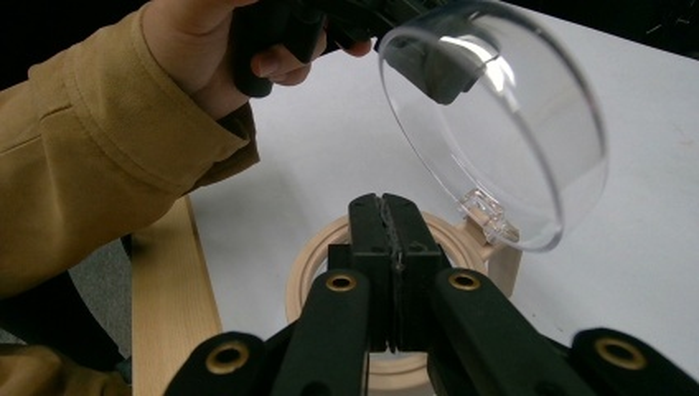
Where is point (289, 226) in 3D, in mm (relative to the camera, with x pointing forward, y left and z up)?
(288, 48, -23)

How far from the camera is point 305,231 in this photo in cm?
28.2

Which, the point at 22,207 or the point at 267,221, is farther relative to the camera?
the point at 267,221

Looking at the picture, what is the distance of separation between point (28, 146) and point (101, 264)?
119.1cm

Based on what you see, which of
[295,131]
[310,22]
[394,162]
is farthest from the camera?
[295,131]

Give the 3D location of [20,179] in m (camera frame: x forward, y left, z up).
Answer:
(0.204, 0.188, 0.011)

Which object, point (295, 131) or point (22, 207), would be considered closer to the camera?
point (22, 207)

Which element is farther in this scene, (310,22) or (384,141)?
(384,141)

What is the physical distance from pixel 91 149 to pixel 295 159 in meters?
0.174

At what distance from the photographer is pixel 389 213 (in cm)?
10.1

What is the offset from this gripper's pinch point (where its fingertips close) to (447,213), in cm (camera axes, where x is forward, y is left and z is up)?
(16.2, -6.7, -0.6)

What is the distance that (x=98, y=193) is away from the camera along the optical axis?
0.211 metres

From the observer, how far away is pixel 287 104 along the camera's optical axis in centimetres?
41.3

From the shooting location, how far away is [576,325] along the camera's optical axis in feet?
0.670

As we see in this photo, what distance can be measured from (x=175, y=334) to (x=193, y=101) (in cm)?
15.6

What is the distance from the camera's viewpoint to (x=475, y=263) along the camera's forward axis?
14.2 centimetres

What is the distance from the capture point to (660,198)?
25.5cm

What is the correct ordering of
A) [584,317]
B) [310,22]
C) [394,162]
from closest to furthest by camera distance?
[310,22]
[584,317]
[394,162]

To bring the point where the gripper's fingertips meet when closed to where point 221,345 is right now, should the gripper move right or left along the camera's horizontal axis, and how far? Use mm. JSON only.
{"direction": "left", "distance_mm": 29}

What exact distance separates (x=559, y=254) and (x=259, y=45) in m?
0.227

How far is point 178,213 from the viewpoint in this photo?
32.1cm

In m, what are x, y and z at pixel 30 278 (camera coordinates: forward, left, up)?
(0.240, 0.215, -0.054)

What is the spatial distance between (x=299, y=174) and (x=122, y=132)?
0.513 ft

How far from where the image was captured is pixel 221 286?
0.839ft

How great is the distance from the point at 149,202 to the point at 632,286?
0.303 metres

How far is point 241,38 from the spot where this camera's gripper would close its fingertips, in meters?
0.137

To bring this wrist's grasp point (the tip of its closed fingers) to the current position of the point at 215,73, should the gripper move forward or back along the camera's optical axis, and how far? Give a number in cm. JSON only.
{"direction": "forward", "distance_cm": 8.9}
